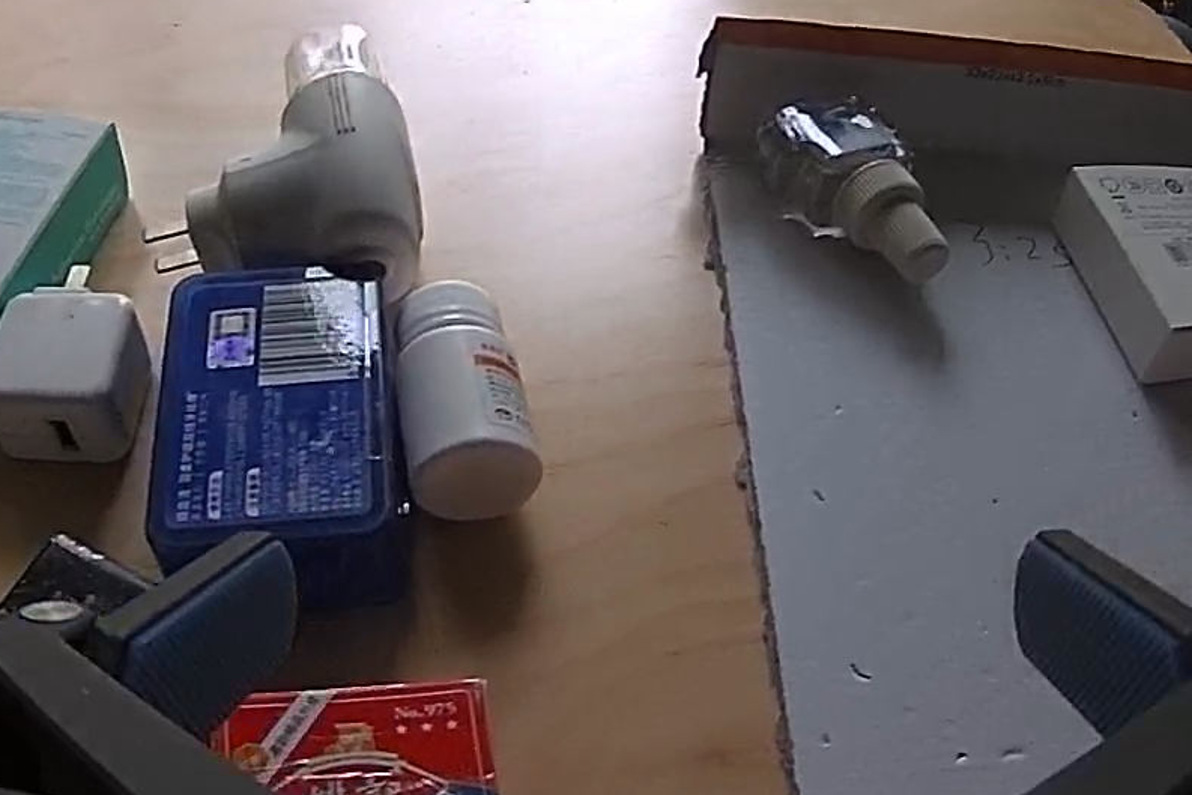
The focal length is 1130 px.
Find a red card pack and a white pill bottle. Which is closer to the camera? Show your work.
Red card pack: at (372, 765), depth ~ 20.0 cm
White pill bottle: at (469, 397), depth ~ 25.5 cm
Depths: 20.0 < 25.5
Closer: red card pack
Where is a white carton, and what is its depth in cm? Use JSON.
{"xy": [1179, 269], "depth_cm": 31.6}
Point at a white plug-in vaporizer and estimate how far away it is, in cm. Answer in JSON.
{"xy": [326, 179], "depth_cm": 28.3}
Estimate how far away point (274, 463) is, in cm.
23.4
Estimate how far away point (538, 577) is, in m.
0.257
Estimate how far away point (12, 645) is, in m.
0.081
